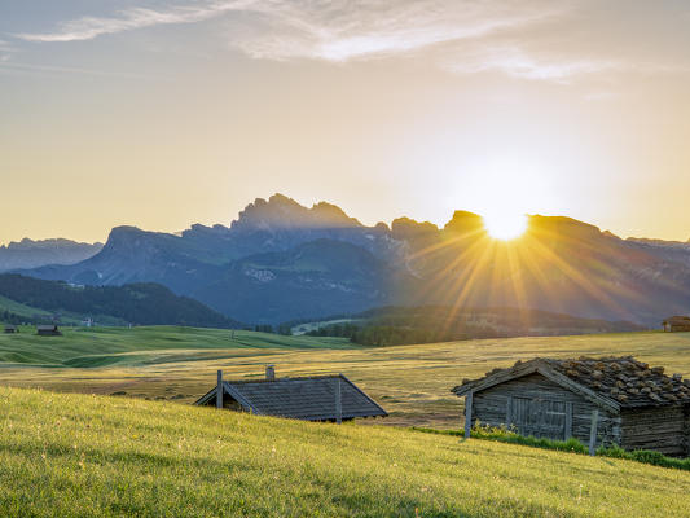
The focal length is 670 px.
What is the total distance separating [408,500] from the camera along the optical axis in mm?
11816

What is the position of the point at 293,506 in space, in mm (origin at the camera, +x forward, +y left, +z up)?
(10587, 821, -3942)

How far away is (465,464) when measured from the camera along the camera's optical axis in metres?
18.7

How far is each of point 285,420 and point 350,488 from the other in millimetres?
11229

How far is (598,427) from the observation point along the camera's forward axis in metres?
33.9

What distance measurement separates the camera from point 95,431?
14721mm

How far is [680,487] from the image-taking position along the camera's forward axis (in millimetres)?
21409

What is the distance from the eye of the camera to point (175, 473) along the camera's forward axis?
38.8ft

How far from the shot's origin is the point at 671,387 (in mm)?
35366

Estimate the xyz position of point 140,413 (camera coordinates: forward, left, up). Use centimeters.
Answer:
(1866, 570, -432)

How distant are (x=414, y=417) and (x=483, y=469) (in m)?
38.1

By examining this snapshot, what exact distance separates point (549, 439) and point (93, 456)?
2622cm

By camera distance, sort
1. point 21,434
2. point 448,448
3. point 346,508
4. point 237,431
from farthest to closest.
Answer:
point 448,448 > point 237,431 > point 21,434 > point 346,508

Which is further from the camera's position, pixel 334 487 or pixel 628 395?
pixel 628 395

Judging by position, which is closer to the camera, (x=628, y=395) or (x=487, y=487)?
(x=487, y=487)

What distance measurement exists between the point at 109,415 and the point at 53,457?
17.7 feet

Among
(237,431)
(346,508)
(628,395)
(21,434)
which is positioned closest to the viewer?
(346,508)

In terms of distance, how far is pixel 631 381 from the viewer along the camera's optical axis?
34941 millimetres

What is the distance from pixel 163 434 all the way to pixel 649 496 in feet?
42.3

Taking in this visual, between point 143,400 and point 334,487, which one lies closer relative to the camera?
point 334,487

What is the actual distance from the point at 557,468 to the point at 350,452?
7798mm

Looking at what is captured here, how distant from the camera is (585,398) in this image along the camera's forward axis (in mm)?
33868

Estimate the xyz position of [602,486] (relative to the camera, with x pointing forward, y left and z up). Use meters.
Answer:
(18.40, -7.18, -6.33)
